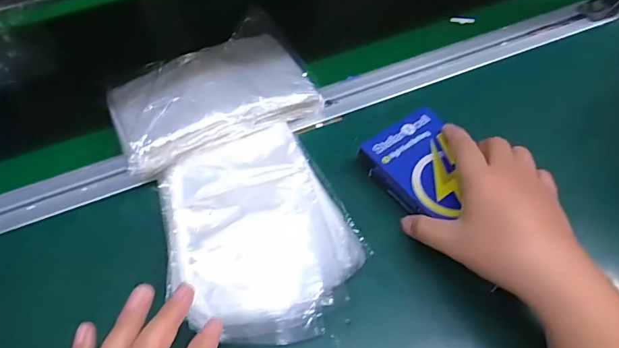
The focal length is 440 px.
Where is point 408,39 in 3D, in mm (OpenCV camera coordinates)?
(114, -156, 506)

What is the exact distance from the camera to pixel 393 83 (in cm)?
45.9

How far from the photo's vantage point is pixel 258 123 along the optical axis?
0.405m

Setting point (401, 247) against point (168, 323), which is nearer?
point (168, 323)

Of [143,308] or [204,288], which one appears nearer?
[143,308]

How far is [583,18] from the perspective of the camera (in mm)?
506

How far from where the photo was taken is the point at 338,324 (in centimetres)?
32.1

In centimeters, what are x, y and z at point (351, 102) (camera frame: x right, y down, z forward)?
(4.3, -7.4, 45.2)

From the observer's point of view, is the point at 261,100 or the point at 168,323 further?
the point at 261,100

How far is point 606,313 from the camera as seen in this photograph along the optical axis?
256mm

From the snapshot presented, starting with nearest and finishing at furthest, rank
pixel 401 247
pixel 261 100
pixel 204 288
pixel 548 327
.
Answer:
1. pixel 548 327
2. pixel 204 288
3. pixel 401 247
4. pixel 261 100

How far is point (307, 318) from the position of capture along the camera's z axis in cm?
31.7

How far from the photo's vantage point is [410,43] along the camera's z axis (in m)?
0.503

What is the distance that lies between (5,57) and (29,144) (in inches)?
4.07

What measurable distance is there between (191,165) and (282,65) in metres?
0.138

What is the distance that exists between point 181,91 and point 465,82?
0.283 meters

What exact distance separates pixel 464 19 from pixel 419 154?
236mm

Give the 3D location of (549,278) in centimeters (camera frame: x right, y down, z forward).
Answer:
(14.8, 6.4, 27.6)

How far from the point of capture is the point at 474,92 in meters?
0.449

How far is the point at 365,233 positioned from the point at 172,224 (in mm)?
156

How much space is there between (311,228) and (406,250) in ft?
0.257

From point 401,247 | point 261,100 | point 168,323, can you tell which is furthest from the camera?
point 261,100

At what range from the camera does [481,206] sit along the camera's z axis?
30.6cm
